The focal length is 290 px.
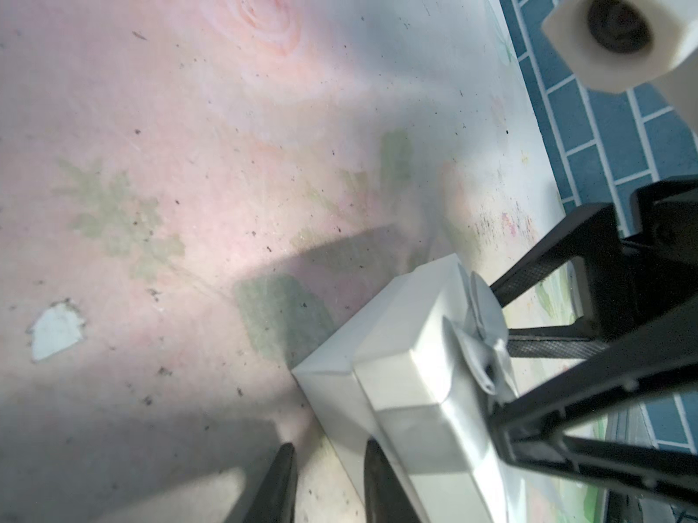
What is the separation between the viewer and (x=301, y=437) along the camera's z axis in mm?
96

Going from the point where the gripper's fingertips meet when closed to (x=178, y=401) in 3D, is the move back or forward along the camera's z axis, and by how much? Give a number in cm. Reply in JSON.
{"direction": "back", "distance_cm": 1.7}

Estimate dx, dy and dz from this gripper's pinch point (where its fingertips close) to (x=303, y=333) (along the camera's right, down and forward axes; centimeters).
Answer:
(-1.1, -3.1, 1.4)

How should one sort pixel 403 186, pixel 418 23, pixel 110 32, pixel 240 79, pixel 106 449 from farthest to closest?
pixel 418 23 → pixel 403 186 → pixel 240 79 → pixel 110 32 → pixel 106 449

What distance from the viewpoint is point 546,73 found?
0.469 meters

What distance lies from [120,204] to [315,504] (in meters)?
0.106

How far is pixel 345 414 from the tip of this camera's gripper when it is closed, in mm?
11

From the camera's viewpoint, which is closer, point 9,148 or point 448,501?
point 9,148

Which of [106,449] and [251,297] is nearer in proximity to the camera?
[106,449]

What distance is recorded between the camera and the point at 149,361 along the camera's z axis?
0.238ft

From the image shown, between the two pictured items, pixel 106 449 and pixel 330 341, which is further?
pixel 330 341

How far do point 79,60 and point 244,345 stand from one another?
0.088 m

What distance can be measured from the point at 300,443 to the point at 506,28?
20.67 inches

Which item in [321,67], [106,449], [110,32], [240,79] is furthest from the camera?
[321,67]

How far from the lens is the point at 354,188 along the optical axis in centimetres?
14.3

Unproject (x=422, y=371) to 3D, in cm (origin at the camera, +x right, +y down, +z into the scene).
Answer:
(1.9, 2.7, 7.7)

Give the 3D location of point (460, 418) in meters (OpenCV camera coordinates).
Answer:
(0.031, 0.041, 0.082)

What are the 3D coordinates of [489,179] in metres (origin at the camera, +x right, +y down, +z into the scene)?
(0.120, -0.065, 0.267)

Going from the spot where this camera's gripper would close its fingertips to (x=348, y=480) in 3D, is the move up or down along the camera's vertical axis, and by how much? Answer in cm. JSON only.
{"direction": "down", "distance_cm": 2.0}

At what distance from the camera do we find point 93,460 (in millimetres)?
61

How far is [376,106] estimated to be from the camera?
0.563 ft

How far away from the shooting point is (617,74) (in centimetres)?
8.9

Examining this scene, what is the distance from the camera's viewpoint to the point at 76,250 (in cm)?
6.8

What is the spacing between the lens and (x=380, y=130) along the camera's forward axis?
170mm

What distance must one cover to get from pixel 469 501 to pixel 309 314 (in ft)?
0.241

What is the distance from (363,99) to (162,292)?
0.138m

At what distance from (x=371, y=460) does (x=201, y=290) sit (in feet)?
0.224
